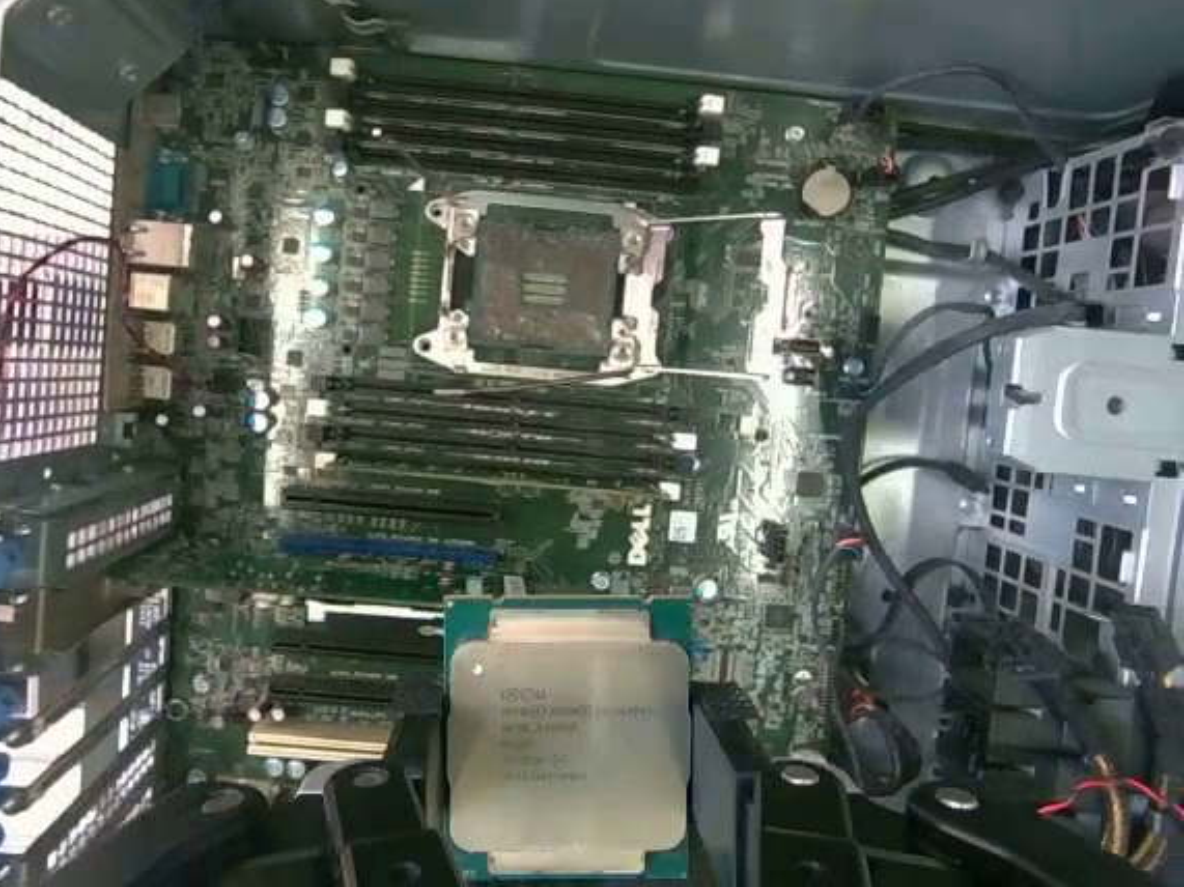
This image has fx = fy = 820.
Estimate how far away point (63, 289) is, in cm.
27.3
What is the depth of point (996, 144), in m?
0.364
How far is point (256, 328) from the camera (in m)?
0.345
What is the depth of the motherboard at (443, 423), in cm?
34.6
